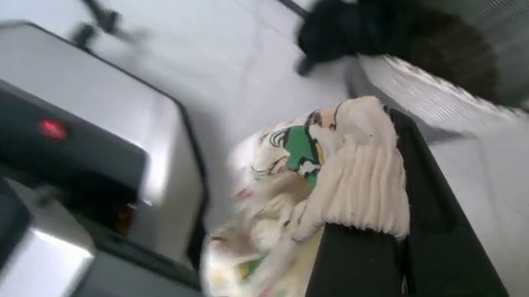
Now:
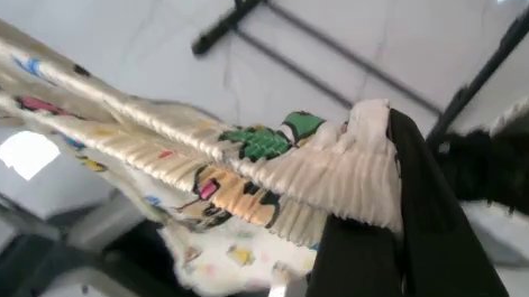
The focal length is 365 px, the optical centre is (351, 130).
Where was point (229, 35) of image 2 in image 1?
out of view
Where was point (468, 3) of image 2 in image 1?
out of view
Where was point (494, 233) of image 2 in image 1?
[399, 102]
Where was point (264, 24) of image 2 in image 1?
out of view
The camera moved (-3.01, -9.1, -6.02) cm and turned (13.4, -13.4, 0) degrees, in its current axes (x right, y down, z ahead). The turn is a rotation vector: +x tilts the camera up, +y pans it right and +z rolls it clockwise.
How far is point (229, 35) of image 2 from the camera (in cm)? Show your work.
Match in image 1: out of view, so can't triangulate
Depth by eye ≈ 111.7 cm
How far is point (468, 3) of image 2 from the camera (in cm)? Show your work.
Match in image 1: out of view, so can't triangulate
Depth by eye ≈ 127.9 cm
